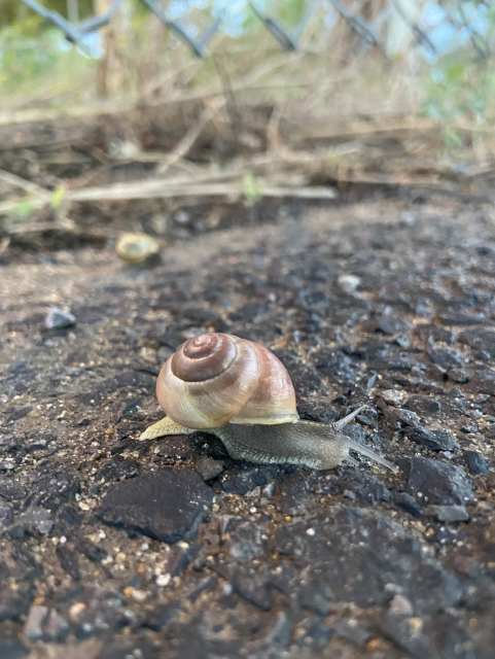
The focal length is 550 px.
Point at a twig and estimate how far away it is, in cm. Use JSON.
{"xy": [189, 137], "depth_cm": 30.8}
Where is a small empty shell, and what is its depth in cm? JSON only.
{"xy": [136, 247], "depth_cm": 23.2}
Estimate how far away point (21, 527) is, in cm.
11.3
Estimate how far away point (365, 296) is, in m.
0.19
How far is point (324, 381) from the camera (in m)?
0.15
